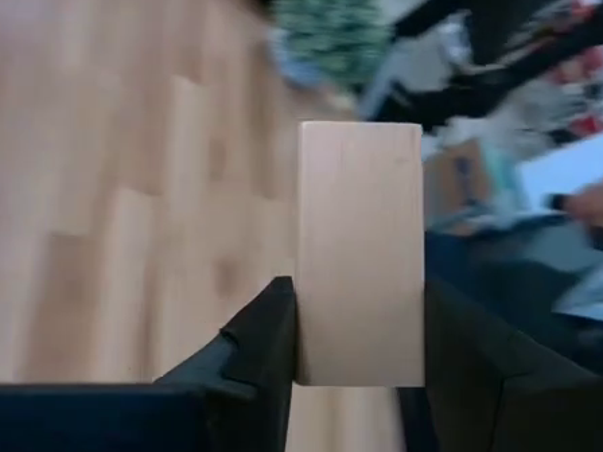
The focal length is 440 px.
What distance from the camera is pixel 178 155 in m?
0.41

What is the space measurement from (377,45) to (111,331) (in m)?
0.43

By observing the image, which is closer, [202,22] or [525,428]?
[525,428]

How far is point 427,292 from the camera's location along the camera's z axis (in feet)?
0.32

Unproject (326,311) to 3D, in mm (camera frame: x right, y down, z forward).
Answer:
(6, 20, 100)

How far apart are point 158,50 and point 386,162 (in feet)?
1.30

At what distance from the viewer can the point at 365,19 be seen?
1.652ft

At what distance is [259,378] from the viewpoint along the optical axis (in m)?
0.06

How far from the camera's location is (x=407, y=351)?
0.320ft

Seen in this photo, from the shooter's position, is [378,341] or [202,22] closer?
[378,341]

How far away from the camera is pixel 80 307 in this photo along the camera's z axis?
29.7 centimetres

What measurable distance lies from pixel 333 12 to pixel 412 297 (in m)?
0.47

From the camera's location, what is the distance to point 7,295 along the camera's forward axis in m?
0.27

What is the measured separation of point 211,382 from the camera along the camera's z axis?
5.9 cm

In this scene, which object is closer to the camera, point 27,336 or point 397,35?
point 27,336

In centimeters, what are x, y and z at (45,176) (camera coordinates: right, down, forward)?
(-17.9, -3.4, 30.9)

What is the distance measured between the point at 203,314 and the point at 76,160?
0.15 meters
